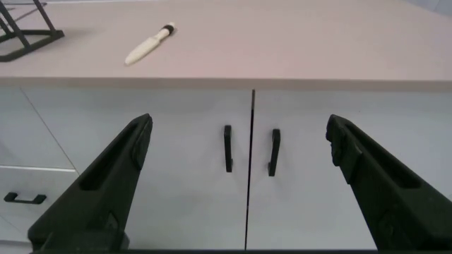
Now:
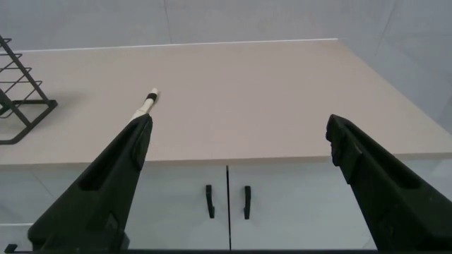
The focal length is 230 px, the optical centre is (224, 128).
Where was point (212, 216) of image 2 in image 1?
[229, 170]
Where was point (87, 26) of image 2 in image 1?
out of view
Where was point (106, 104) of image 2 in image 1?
[117, 35]
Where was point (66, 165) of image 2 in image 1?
[61, 81]
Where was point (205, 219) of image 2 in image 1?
[220, 177]
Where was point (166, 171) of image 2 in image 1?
[178, 96]
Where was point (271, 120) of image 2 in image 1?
[309, 50]
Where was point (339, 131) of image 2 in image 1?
on the gripper
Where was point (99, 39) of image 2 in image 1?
out of view
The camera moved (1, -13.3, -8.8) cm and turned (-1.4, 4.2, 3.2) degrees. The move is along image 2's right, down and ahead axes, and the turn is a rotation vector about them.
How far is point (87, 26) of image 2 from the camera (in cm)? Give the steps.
Match in image 1: out of view, so can't triangulate
Estimated depth ≈ 82.4 cm
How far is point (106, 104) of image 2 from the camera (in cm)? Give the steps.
Match in image 1: (117, 35)
Lens distortion: small
With the camera's turn undone = (117, 35) rotated by (1.4, -4.2, -3.2) degrees = (89, 32)
Shift in y = 32 - 104 = -72 px
Pixels from centre = 32 - 128 = -96 px
Depth = (focal length · move down - pixels from centre · move ahead) / shift = (230 · (-13.3) - (-96) · (-8.8)) / (-72) = (-3059 - 844.8) / (-72) = -3903.8 / (-72) = 54.2 cm
